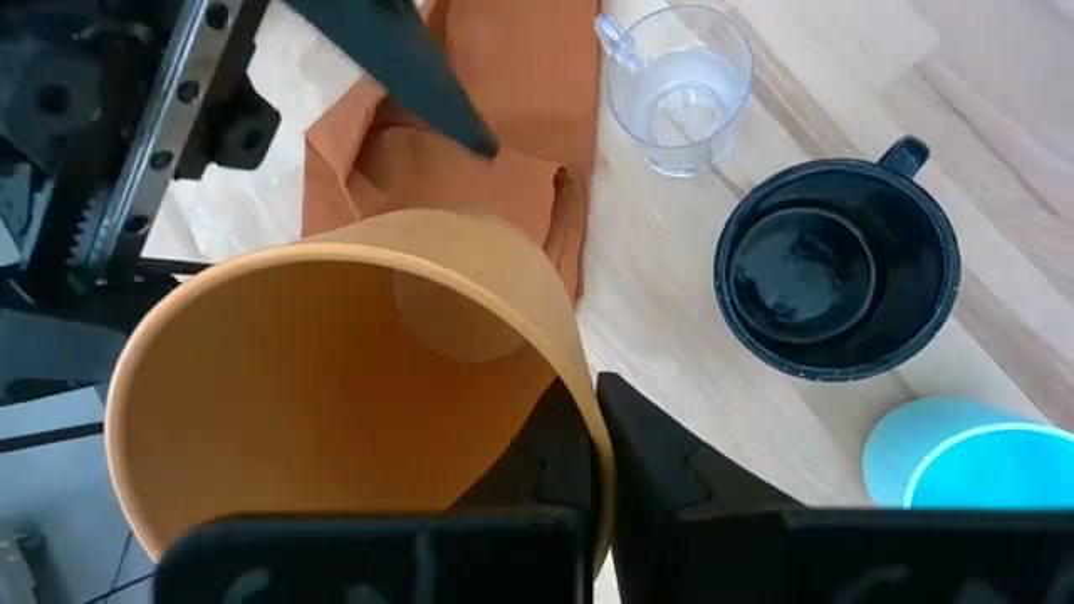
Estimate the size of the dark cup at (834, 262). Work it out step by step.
True size ≈ 9.9 cm
Edge pixels: (809, 163), (864, 376)
Size in pixels = √((864 − 809)² + (376 − 163)²) = 220 px
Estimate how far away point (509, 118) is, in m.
0.380
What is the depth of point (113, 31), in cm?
12.8
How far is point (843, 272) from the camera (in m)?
0.324
